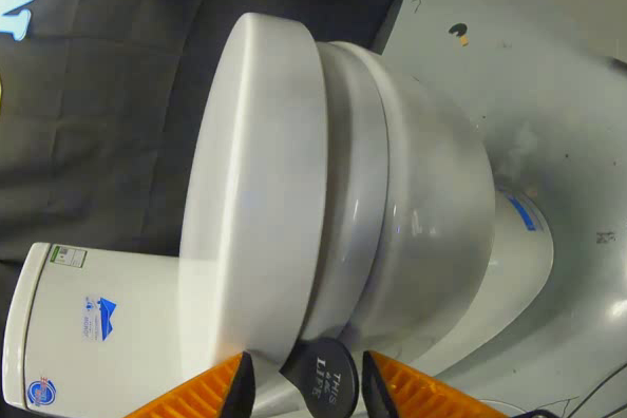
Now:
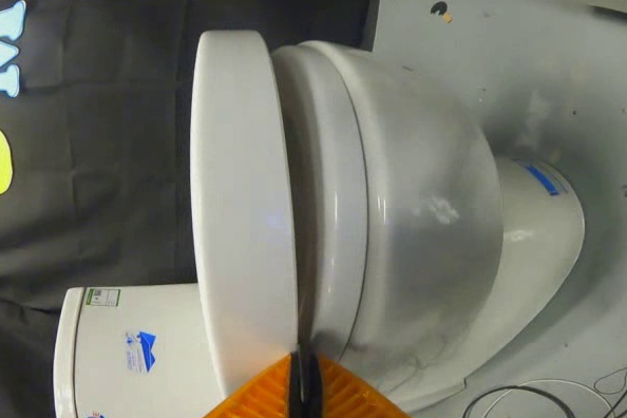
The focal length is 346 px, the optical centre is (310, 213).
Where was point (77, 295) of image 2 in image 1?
[42, 250]
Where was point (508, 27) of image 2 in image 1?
[521, 62]
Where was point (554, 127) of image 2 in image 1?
[539, 164]
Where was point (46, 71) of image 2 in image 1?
[57, 20]
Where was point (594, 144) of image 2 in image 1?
[577, 187]
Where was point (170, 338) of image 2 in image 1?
[131, 309]
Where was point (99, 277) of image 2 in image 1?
[63, 234]
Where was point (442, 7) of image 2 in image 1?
[461, 30]
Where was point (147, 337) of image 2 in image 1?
[107, 304]
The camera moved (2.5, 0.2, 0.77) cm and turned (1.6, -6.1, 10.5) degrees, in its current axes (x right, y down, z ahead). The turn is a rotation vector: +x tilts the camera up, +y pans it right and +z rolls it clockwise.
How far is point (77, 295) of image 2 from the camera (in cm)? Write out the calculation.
In image 1: (42, 250)
Lens distortion: too large to triangulate
Depth by eye ≈ 50.4 cm
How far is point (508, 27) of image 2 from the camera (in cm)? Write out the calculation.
In image 1: (521, 62)
Lens distortion: too large to triangulate
Depth by eye ≈ 46.7 cm
